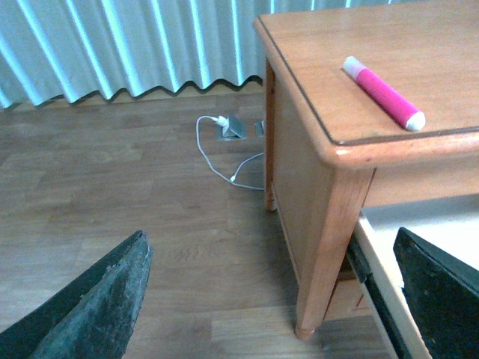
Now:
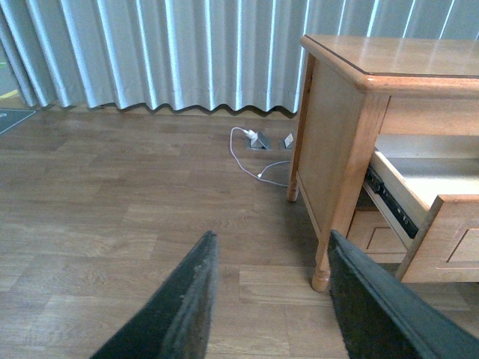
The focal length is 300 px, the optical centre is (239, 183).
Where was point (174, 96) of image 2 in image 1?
[128, 81]
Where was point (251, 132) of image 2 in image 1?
[221, 118]
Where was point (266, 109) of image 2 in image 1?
[239, 83]
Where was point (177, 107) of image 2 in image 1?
[134, 93]
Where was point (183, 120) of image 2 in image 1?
[145, 107]
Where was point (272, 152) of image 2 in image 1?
[247, 142]
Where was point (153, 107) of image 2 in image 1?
[107, 96]
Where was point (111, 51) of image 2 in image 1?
[40, 36]
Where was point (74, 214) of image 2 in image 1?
[18, 260]
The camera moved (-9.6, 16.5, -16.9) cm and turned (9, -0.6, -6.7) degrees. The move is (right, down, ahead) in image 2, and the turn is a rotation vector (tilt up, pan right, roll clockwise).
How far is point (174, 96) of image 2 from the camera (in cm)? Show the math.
Match in image 1: (128, 81)
Lens distortion: small
Corrected for the turn = (128, 81) rotated by (-9, 0.6, 6.7) degrees = (146, 120)
Parallax in x = 146 - 174 = -28 px
Pixels from centre = 146 - 239 = -93 px
Depth = (focal length * move right - pixels from centre * move ahead) / parallax = (300 * (-9.6) - (-93) * (-16.9)) / (-28) = (-2880 - 1571.7) / (-28) = -4451.7 / (-28) = 159.0 cm
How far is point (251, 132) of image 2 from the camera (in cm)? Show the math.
Match in image 1: (221, 118)
Lens distortion: small
Corrected for the turn = (221, 118) rotated by (-9, 0.6, 6.7) degrees = (229, 165)
Parallax in y = 165 - 132 = 33 px
Pixels from centre = 165 - 183 = -18 px
Depth = (focal length * move down - pixels from centre * move ahead) / parallax = (300 * 16.5 - (-18) * (-16.9)) / 33 = (4950 - 304.2) / 33 = 4645.8 / 33 = 140.8 cm
